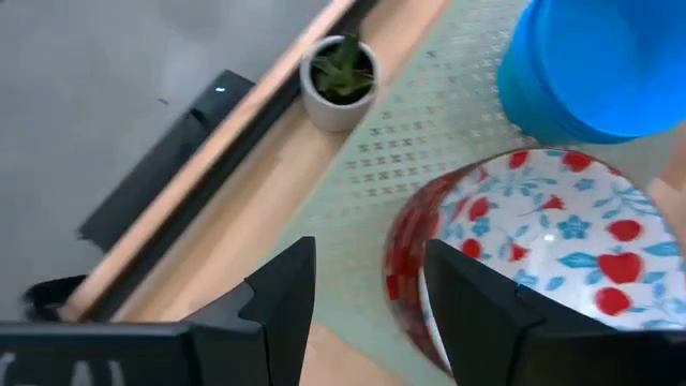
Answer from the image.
Getting the TCP in line with the small potted plant at x=341, y=69 takes 0.01 meters left and 0.06 meters up.
Ignoring sideways offset, the small potted plant at x=341, y=69 is ahead of the fingertips along the approach axis by 0.25 meters.
